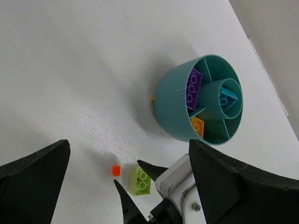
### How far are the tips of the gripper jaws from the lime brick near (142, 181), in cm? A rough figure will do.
21

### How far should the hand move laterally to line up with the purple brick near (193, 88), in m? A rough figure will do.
0.10 right

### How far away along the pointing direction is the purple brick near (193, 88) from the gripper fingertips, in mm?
160

